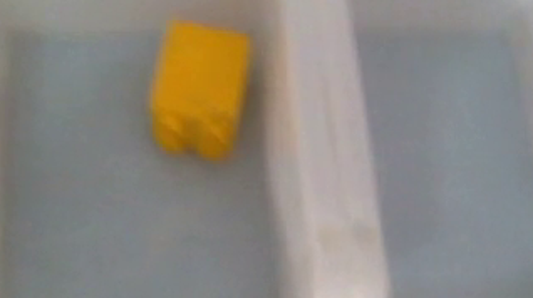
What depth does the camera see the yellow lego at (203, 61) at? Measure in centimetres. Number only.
24.5
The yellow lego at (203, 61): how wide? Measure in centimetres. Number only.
3.3
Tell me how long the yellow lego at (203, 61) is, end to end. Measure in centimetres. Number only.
4.8
